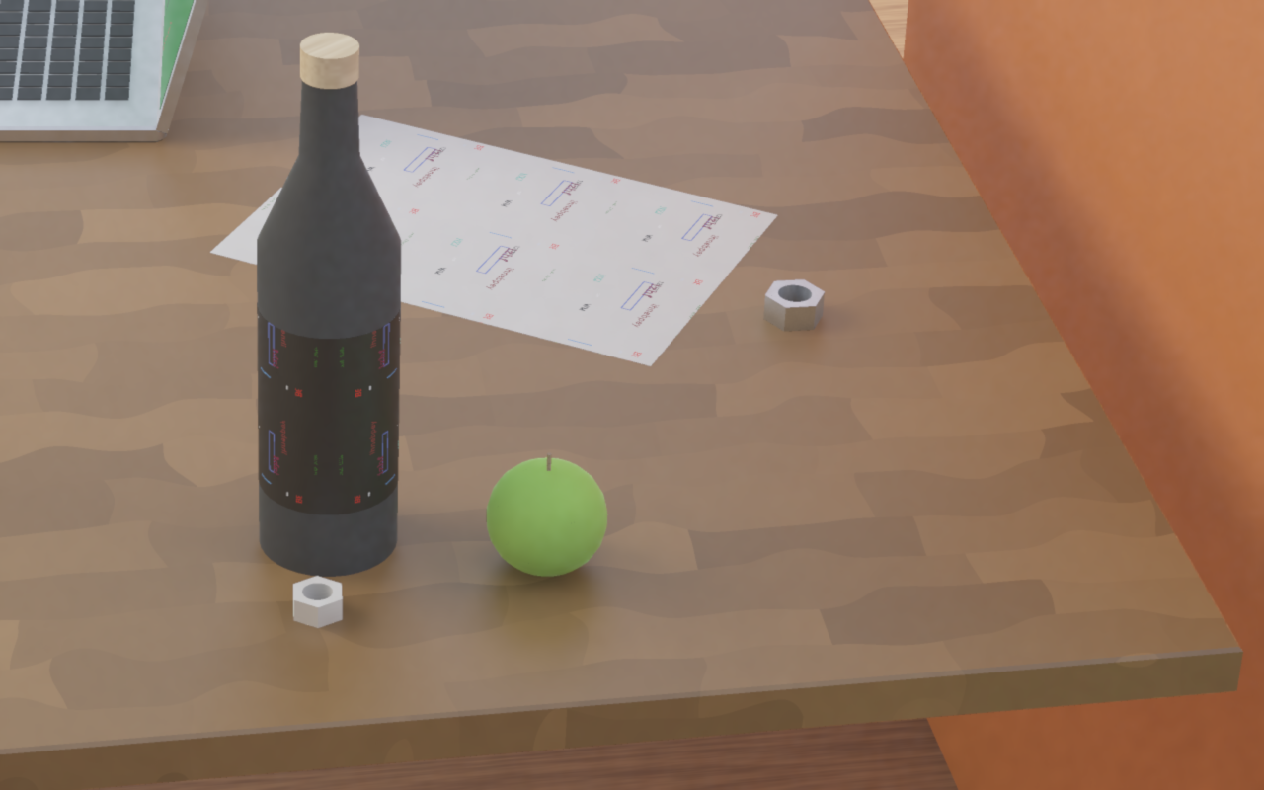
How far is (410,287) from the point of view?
7.573 feet

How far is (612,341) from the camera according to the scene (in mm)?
2264

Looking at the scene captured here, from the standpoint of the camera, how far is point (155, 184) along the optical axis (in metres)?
2.41

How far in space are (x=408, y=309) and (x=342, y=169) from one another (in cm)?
35.7

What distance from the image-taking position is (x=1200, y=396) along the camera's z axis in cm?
235.3

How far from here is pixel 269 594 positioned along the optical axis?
2021mm

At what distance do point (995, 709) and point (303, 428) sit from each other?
398 millimetres

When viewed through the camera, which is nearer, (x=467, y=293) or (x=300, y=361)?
(x=300, y=361)

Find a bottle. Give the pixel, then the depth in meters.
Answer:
[328, 340], 1.961 meters

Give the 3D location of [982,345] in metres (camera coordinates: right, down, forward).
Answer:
(0.212, -0.030, 2.281)

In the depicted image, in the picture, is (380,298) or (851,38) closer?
(380,298)

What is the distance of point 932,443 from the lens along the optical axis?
2182 mm

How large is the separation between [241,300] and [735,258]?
0.31m

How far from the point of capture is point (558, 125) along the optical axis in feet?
8.20

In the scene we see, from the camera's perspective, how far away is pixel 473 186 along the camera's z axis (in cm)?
242.3

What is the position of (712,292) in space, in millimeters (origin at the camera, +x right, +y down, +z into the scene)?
(50, -63, 2320)

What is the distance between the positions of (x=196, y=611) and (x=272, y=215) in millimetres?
219

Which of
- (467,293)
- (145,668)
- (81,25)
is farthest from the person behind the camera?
(81,25)
